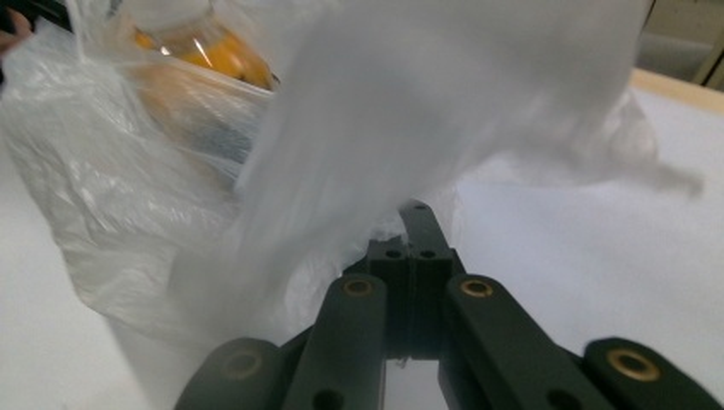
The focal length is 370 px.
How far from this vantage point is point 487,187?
0.879 ft

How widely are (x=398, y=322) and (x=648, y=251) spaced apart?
21.2 centimetres

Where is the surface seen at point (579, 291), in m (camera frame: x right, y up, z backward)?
(0.123, -0.049, -0.208)

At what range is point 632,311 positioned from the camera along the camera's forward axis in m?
0.197

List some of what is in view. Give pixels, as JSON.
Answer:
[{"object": "film", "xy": [385, 154]}]

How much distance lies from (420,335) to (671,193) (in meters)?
0.256

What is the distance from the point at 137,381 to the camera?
0.201m

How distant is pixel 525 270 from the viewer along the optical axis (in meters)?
0.220

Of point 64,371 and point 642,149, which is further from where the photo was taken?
point 642,149

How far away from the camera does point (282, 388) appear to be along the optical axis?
53 millimetres

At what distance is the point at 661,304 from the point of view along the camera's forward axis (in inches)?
7.76

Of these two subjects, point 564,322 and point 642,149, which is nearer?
point 564,322

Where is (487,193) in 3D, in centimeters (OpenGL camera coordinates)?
(8.9, 0.8, -26.3)

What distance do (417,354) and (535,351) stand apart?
32 millimetres

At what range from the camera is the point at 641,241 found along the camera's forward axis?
22.3 centimetres

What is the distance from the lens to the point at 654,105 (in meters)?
0.307

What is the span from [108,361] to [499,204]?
0.260 metres
